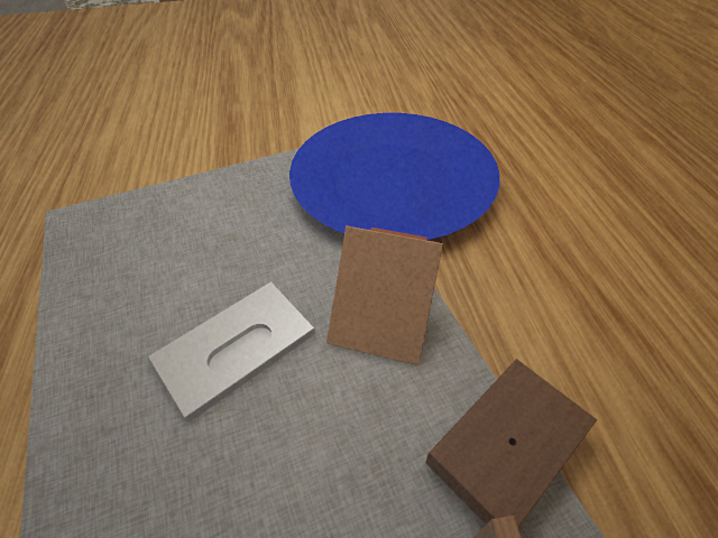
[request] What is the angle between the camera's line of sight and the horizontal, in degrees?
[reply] Around 50 degrees.
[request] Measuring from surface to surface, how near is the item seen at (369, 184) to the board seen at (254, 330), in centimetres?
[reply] Around 7.2 cm.
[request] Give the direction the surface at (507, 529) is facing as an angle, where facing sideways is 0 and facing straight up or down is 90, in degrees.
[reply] Around 90 degrees.
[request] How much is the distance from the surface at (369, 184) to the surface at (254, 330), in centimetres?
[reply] Around 19.8 cm.
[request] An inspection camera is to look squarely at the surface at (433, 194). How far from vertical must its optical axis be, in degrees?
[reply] Around 0 degrees.
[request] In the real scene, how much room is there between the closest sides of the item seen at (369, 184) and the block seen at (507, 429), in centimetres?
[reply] Around 12.6 cm.
